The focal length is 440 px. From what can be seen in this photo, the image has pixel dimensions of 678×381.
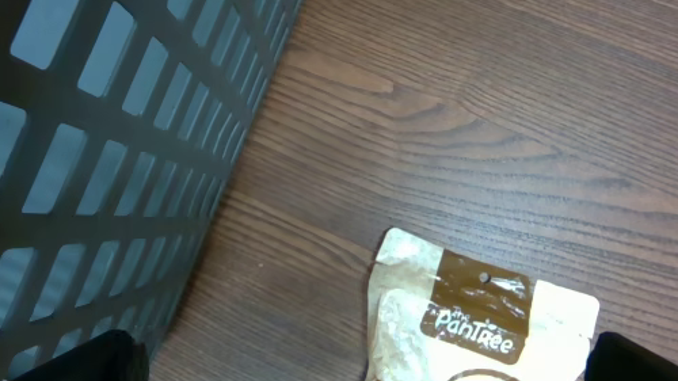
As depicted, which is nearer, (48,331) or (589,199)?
(48,331)

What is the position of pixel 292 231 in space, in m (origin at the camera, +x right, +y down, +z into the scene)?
(-0.034, 0.030, 0.329)

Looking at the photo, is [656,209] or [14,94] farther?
[656,209]

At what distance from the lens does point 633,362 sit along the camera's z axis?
0.075m

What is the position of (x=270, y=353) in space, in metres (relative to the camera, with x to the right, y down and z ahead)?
(-0.050, 0.120, 0.322)

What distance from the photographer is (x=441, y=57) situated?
13.15 inches

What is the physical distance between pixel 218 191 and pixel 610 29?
313 mm

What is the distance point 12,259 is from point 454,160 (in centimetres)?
27.1

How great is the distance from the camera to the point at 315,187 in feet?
1.085

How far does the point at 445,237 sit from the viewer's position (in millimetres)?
320

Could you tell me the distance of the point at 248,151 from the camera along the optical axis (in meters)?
0.338

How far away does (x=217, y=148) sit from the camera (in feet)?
0.857

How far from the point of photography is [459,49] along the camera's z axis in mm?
334

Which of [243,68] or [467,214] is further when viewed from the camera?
[467,214]

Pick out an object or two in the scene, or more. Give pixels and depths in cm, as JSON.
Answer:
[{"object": "pouch", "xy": [459, 369], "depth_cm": 29.6}, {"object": "brown label", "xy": [475, 312], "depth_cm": 29.7}]

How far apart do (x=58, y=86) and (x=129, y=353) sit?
7.5 cm

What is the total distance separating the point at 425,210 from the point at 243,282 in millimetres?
145

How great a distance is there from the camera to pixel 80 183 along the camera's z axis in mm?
145
